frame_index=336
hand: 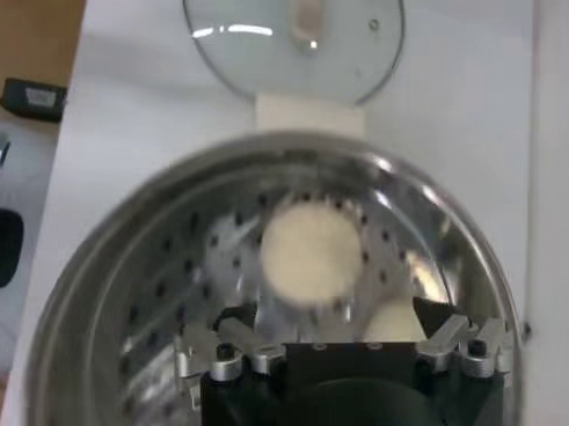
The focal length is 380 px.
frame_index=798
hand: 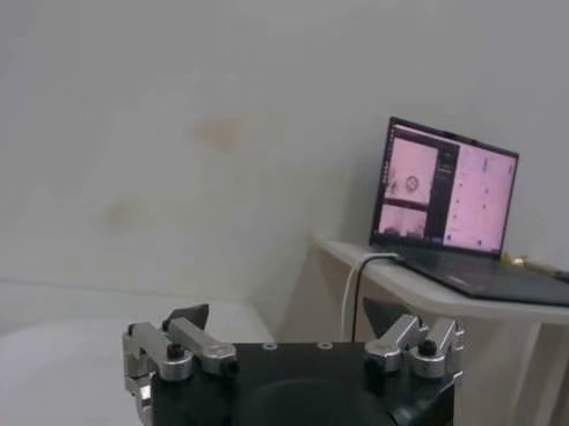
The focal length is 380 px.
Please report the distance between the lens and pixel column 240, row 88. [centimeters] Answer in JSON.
{"value_cm": 72.8}
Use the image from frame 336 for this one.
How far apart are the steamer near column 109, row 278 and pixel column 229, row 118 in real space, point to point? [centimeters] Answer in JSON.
{"value_cm": 25.4}
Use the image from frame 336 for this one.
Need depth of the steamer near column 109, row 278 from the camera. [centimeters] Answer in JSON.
{"value_cm": 27.8}
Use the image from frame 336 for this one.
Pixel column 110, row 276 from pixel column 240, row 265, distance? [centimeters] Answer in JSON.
{"value_cm": 9.0}
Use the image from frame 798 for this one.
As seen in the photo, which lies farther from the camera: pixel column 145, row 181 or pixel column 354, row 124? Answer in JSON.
{"value": "pixel column 354, row 124"}
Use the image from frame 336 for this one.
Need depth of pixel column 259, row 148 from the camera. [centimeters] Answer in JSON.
{"value_cm": 23.6}
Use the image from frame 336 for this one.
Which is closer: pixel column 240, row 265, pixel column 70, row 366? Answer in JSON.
{"value": "pixel column 70, row 366"}
